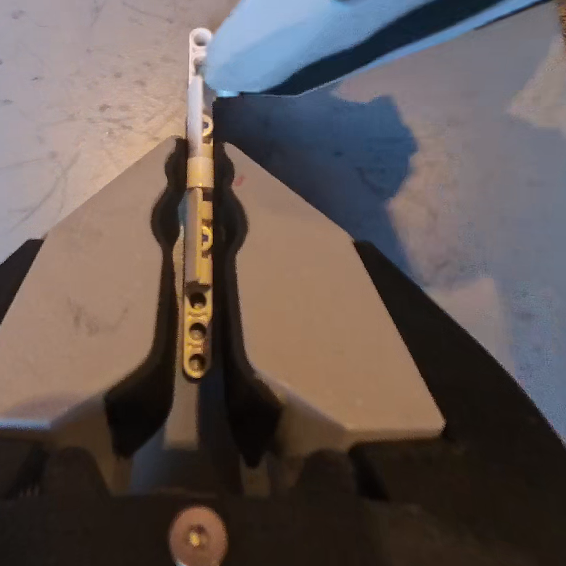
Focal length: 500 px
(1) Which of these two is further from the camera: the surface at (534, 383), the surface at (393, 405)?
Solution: The surface at (534, 383)
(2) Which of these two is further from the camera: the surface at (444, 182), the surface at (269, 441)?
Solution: The surface at (444, 182)
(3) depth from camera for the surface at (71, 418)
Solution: Approx. 6.5 cm
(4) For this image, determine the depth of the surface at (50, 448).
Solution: Approx. 6.3 cm
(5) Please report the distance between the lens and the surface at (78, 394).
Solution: Approx. 6.8 cm
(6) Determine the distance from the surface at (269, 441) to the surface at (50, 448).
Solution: Approx. 3.1 cm
